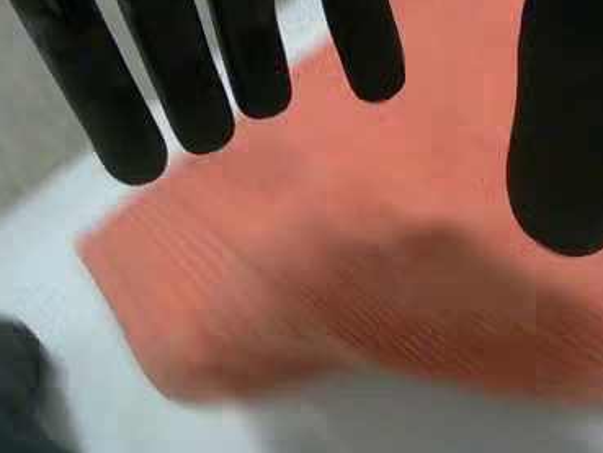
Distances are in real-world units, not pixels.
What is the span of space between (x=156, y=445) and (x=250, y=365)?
0.05 meters

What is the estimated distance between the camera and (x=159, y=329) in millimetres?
325

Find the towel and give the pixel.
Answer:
[458, 287]

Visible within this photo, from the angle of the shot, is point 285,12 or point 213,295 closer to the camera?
point 213,295

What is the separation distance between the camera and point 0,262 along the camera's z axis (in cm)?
58.2

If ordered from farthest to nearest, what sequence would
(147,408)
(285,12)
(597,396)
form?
(285,12) > (147,408) > (597,396)

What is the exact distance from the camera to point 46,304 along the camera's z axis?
0.44 m

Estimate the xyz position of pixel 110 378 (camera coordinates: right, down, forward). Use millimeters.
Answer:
(-95, 75, 324)

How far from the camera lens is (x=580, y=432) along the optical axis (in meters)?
0.18

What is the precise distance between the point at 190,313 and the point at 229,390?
64mm

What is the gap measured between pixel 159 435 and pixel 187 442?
0.058 feet

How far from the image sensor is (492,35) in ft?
1.17

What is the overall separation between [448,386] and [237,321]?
0.12 metres

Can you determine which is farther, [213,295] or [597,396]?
[213,295]

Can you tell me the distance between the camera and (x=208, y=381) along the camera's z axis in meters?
0.28

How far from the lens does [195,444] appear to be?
254 mm

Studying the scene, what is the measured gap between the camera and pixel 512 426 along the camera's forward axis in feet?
0.62

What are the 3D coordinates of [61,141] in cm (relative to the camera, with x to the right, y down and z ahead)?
(-25.8, -9.2, 69.8)
